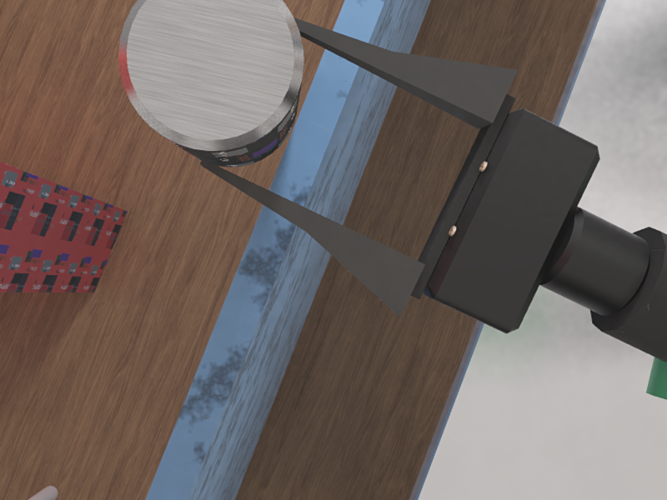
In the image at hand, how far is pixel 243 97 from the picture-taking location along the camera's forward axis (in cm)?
28.1

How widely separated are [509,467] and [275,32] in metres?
0.503

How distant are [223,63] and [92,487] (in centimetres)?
123.0

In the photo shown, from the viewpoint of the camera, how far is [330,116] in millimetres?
371

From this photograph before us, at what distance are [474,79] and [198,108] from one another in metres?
0.133

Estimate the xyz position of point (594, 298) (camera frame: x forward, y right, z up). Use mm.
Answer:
(340, 126, -24)

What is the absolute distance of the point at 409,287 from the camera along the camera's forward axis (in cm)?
33.4

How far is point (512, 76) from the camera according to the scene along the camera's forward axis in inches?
13.08

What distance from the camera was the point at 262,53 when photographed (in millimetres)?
281

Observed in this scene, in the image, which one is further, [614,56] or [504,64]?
[504,64]

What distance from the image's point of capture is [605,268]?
1.086ft

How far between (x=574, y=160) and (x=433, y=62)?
0.268 ft

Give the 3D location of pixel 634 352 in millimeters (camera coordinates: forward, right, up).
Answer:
(655, 280, -96)

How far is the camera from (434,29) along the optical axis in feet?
4.489

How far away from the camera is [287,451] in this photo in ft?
4.334

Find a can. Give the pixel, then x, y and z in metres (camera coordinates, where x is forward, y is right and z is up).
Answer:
(214, 74), at (0.280, -0.047, 0.070)

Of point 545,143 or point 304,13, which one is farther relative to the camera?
point 304,13

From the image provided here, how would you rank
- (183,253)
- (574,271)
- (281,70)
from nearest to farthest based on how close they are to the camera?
(281,70)
(574,271)
(183,253)
